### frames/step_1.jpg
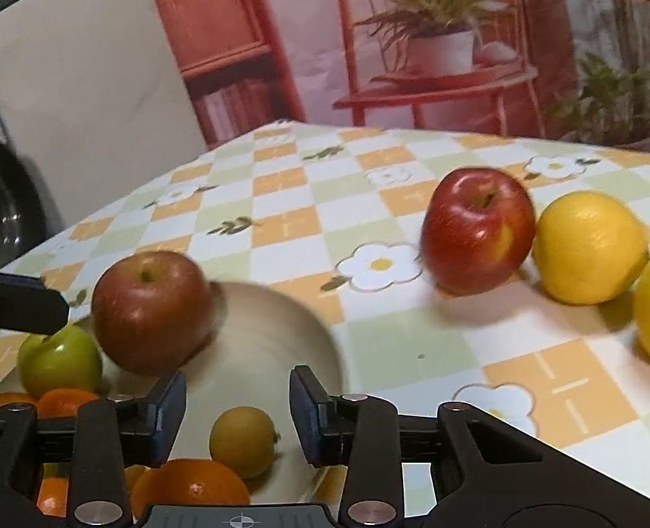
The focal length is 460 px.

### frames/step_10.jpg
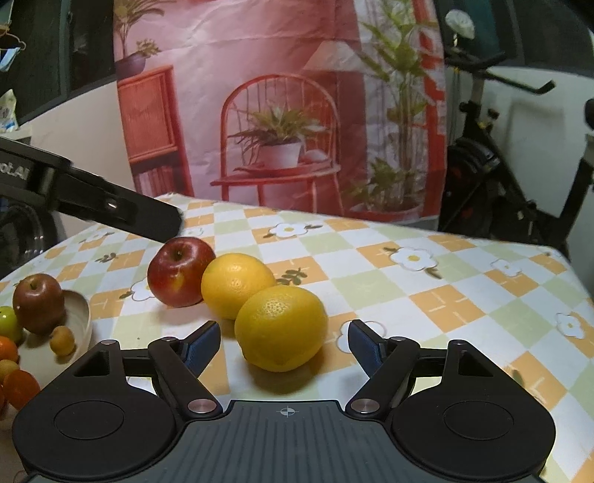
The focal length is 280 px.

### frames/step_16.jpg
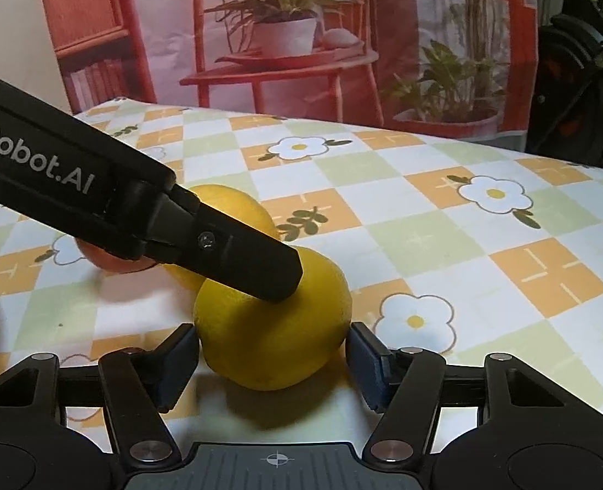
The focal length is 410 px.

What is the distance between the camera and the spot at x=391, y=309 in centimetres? 19.0cm
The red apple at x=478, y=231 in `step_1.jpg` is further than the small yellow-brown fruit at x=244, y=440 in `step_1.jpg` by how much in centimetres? 6.3cm
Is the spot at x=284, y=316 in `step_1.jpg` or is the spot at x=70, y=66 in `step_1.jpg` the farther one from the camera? the spot at x=70, y=66 in `step_1.jpg`
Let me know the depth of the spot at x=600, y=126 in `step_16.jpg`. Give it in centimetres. 84.5cm
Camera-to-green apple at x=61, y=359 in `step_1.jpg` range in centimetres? 19.8cm
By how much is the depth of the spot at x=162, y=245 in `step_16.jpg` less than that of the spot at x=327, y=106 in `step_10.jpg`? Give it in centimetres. 73.8cm
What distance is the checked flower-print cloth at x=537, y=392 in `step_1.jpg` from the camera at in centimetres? 17.7cm
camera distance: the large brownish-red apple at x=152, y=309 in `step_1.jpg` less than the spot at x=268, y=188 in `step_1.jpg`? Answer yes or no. yes
